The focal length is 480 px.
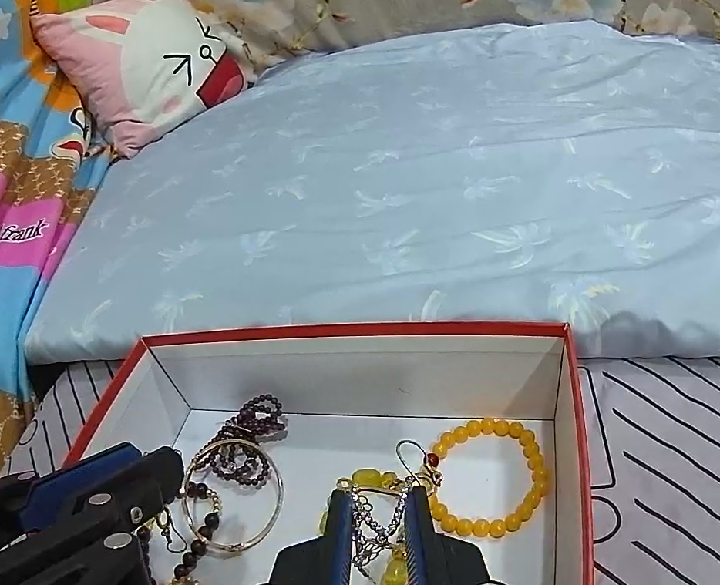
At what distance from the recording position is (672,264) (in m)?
0.248

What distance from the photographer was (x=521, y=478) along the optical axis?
0.662 feet

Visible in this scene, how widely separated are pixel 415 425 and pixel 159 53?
0.810 metres

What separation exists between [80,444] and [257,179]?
32.7 centimetres

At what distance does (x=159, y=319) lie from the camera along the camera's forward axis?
12.45 inches

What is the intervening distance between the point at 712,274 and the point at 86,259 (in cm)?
53.8

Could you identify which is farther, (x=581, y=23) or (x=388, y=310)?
(x=581, y=23)

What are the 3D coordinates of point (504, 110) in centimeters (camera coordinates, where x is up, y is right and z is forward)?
(21.6, 16.1, 50.9)

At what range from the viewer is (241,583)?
18.8 cm

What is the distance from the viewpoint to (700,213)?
288 millimetres

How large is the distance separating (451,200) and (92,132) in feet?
2.225

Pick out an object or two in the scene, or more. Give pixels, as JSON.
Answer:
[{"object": "thin gold bangle", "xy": [254, 487]}, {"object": "silver chain", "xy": [377, 526]}, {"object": "orange bead bracelet", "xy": [489, 479]}]

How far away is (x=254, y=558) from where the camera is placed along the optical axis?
0.651ft

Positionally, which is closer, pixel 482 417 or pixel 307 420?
pixel 482 417

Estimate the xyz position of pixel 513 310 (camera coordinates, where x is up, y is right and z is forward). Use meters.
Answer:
(-0.008, 0.080, 0.242)

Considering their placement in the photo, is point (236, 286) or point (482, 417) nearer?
point (482, 417)

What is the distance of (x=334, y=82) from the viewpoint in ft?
2.483

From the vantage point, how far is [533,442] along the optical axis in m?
0.210
